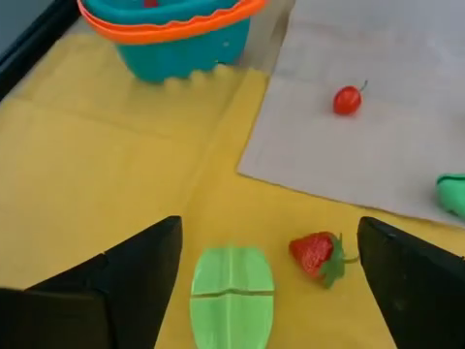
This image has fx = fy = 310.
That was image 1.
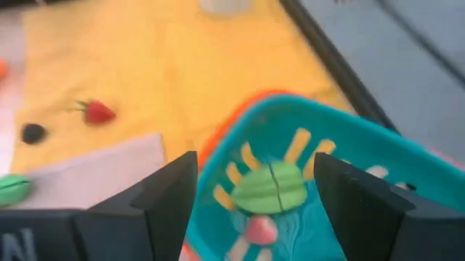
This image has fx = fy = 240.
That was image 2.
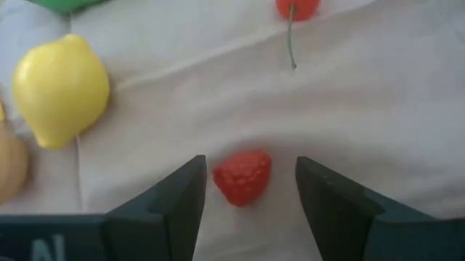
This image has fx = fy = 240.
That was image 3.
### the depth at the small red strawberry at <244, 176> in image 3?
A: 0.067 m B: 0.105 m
B

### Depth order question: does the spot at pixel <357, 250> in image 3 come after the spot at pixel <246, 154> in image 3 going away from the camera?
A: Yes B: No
B

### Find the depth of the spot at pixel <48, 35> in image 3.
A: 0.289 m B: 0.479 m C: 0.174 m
C

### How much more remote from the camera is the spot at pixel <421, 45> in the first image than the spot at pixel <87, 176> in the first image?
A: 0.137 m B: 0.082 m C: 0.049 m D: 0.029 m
B

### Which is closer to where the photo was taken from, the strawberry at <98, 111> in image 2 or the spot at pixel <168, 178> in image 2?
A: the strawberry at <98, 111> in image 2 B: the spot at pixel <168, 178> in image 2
B

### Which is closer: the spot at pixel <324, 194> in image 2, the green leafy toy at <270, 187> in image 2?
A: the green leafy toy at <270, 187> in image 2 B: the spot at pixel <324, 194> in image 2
B

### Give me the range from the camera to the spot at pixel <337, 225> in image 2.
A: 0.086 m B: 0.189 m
A

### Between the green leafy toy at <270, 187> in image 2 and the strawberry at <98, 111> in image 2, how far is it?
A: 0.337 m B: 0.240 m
B

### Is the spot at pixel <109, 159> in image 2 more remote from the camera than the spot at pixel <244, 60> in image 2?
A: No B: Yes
A

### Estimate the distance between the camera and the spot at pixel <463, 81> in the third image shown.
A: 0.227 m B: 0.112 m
B

